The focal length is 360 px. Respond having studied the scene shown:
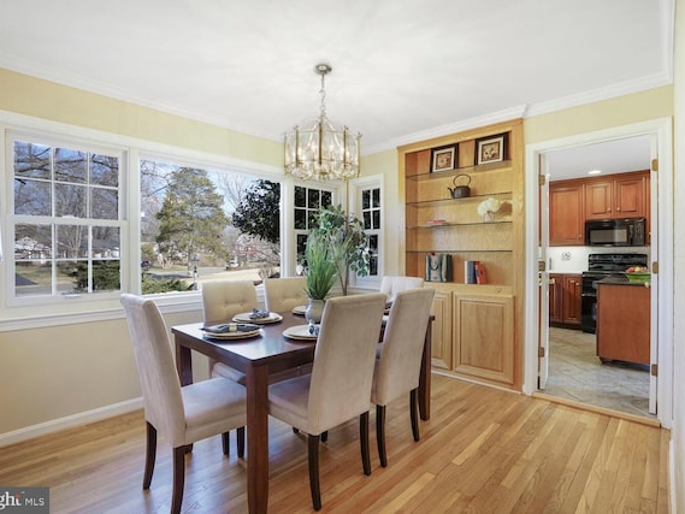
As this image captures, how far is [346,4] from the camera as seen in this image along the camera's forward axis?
6.21ft

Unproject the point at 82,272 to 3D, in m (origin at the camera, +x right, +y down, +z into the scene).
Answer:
(-2.00, 0.12, 2.83)

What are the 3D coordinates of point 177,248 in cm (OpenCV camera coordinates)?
(-153, -8, 340)

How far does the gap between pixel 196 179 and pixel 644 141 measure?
188 inches

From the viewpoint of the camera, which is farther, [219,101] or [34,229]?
[219,101]

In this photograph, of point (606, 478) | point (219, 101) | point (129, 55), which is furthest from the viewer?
point (219, 101)

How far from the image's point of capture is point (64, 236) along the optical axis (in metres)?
2.75

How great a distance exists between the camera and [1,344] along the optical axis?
2428 millimetres

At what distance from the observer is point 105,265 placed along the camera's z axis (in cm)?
293

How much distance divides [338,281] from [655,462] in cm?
340

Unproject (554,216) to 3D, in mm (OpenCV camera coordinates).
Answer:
(3595, -691, 6014)

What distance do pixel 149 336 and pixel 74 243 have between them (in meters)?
1.71

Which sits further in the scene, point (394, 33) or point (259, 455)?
point (394, 33)

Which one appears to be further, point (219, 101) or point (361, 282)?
point (361, 282)

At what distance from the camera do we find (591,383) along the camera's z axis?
134 inches

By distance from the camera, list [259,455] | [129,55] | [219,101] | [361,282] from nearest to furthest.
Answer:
[259,455] < [129,55] < [219,101] < [361,282]

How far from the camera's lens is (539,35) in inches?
83.8

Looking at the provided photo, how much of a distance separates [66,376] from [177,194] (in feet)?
5.55

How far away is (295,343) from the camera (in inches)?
77.0

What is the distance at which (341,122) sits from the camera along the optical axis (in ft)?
11.8

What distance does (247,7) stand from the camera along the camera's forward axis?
1933 millimetres

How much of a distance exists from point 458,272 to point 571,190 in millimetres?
3355

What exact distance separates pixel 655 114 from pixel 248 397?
11.1ft
